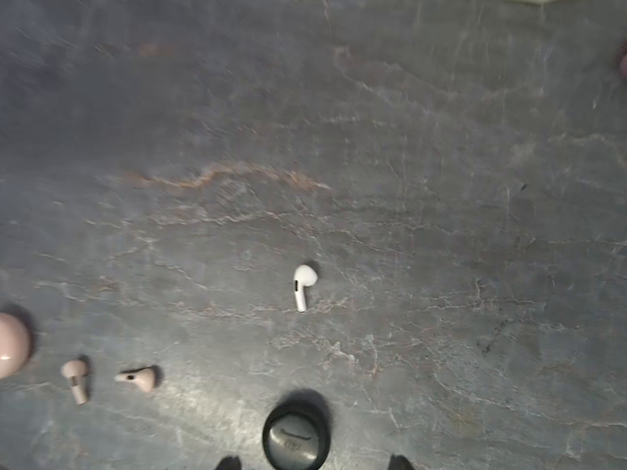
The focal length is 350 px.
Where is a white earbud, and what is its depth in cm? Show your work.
Position in the image: (305, 276)
Opposite edges: (296, 301), (309, 266)
Apparent size = sqrt((309 - 296)**2 + (301 - 266)**2) = 37 px
Actual size ~ 2.6 cm
Depth = focal length * actual size / apparent size = 350 * 2.6 / 37 = 24.6 cm
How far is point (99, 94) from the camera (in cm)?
29.4
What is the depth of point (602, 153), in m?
0.254
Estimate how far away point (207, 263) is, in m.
0.277
